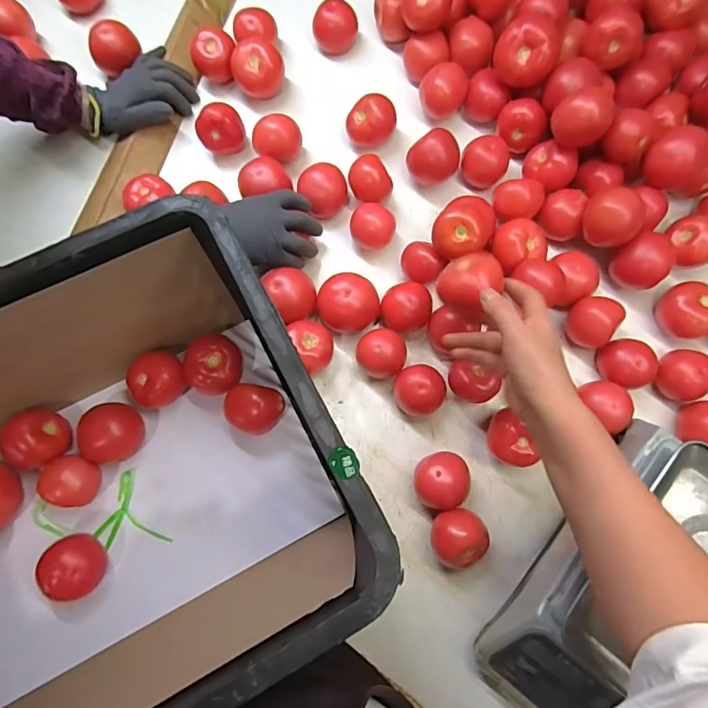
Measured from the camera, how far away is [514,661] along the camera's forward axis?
1.517 feet

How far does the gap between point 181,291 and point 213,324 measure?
0.309 ft

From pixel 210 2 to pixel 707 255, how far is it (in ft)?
2.569

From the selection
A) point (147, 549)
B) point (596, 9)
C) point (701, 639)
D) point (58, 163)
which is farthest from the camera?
point (58, 163)

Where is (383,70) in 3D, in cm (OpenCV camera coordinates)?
(4.4, -42.5, 65.1)

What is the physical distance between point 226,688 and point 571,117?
642 millimetres

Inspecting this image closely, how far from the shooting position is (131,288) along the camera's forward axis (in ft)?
1.316

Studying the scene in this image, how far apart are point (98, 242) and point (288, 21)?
55.0cm

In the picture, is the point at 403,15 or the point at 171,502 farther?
the point at 403,15

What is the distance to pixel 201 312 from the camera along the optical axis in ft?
1.697

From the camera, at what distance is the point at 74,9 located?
66.3 centimetres

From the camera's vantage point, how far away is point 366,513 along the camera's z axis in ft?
0.963

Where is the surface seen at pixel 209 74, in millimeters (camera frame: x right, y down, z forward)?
(-209, -404, 628)

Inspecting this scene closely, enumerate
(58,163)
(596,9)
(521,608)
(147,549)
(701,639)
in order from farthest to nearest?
(58,163) → (596,9) → (147,549) → (521,608) → (701,639)

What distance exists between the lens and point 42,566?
1.478ft

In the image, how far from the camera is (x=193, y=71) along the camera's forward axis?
0.648 metres

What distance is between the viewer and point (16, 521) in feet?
1.668

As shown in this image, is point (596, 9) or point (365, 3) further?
point (365, 3)

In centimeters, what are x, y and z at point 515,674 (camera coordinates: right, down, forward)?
(17.3, 34.4, 46.6)

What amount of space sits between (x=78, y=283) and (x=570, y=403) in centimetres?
41.3

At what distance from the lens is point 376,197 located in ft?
1.911

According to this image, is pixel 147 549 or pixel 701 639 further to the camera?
pixel 147 549

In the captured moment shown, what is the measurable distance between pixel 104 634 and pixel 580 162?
80.4 cm
